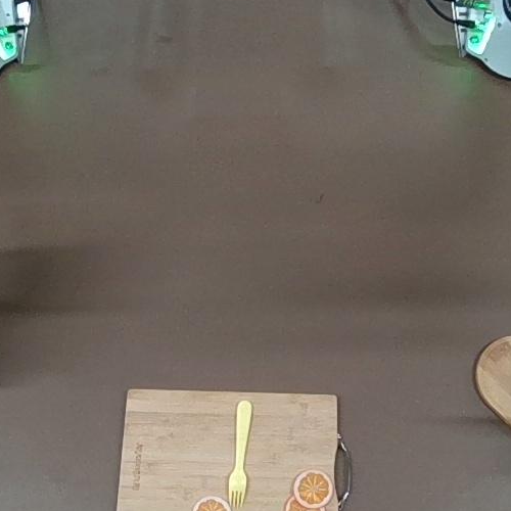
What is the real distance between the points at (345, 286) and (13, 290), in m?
0.56
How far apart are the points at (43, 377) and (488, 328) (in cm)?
72.8
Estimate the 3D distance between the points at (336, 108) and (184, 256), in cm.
40.4
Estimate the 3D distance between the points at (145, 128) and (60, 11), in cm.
33.4
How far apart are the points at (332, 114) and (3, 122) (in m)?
0.62
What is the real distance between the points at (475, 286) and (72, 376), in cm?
68.3
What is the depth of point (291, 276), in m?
1.14
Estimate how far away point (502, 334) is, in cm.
109.2
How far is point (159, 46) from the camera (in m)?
1.31
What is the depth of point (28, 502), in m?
1.02
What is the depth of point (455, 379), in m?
1.08
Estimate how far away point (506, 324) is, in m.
1.11
